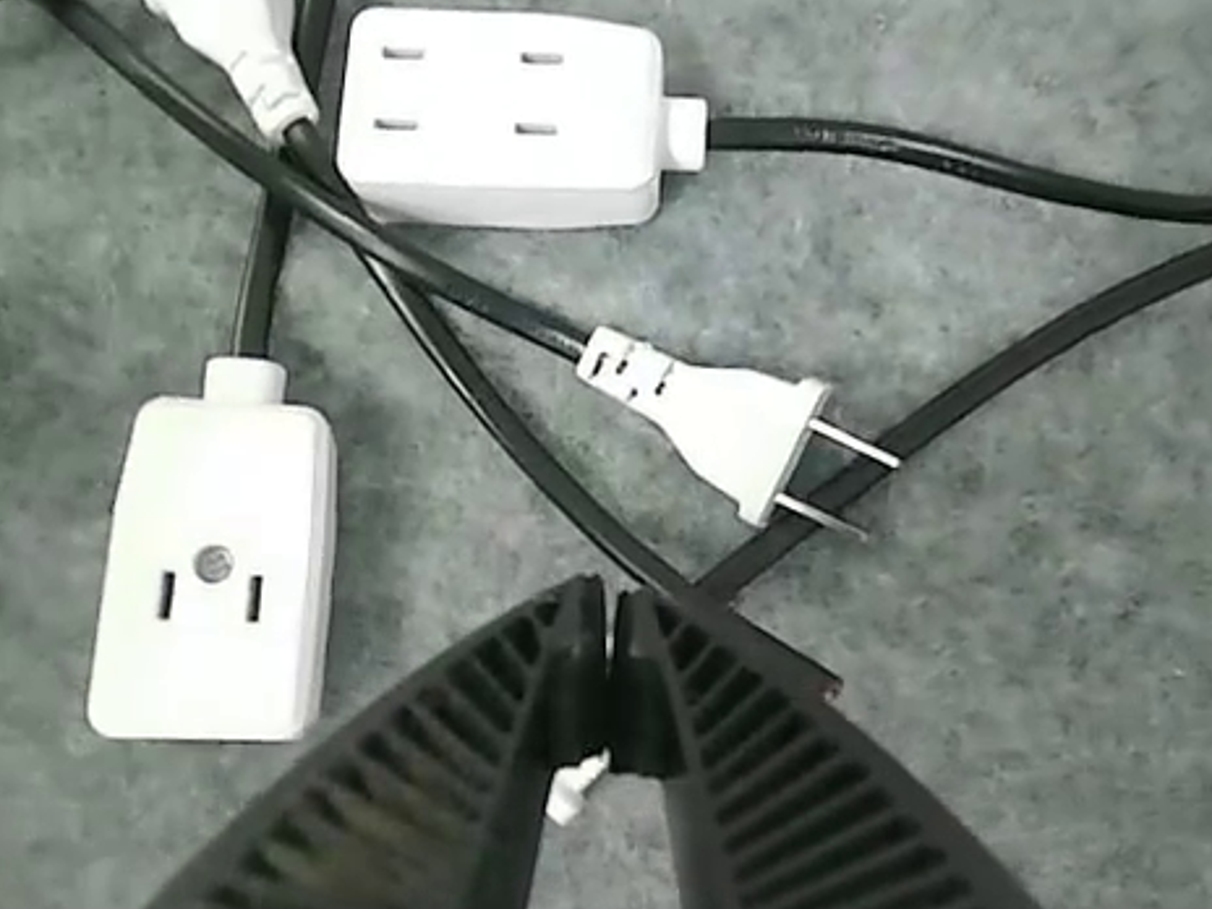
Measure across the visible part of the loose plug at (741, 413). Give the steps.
Actual span ~ 1.9 cm
Opposite edges: (692, 470), (775, 376)
Span in the image = sqrt((775 - 692)**2 + (470 - 376)**2) = 125 px
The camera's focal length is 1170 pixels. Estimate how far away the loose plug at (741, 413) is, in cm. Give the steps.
Depth = focal length * actual span / span in the image = 1170 * 1.9 / 125 = 17.8 cm
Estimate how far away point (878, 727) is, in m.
0.184
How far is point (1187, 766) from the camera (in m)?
0.181
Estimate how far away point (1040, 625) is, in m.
0.185
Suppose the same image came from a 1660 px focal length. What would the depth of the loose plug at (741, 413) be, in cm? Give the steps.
Depth = focal length * actual span / span in the image = 1660 * 1.9 / 125 = 25.2 cm
